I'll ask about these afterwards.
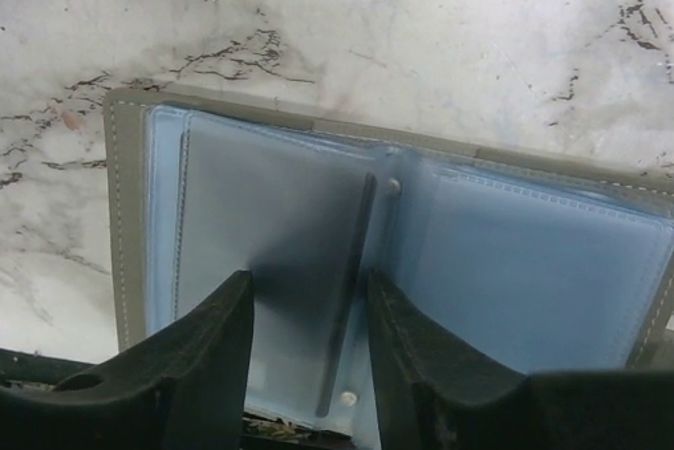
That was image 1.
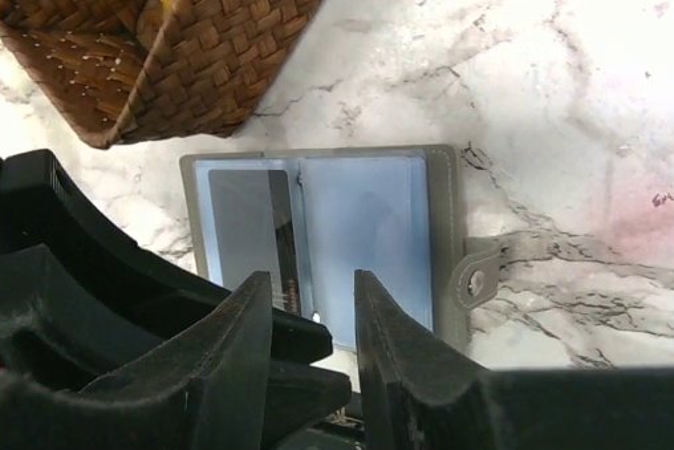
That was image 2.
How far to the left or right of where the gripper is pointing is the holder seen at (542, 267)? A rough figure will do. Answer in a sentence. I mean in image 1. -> Centering the tool tip on the holder seen at (542, 267) calls for a sideways translation of 6 cm right.
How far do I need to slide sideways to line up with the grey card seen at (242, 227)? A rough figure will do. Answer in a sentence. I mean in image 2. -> The horizontal offset in the image from the tool tip to the grey card seen at (242, 227) is 4 cm left.
